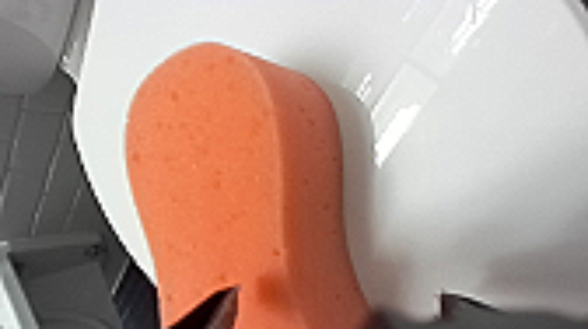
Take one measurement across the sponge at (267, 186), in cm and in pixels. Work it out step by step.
Real span: about 11.9 cm
Edges: (138, 208), (341, 175)
Apparent span = sqrt((341 - 138)^2 + (208 - 175)^2) = 206 px
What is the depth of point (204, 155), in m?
0.149
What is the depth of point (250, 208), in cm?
13.6
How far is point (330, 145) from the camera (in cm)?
15.5
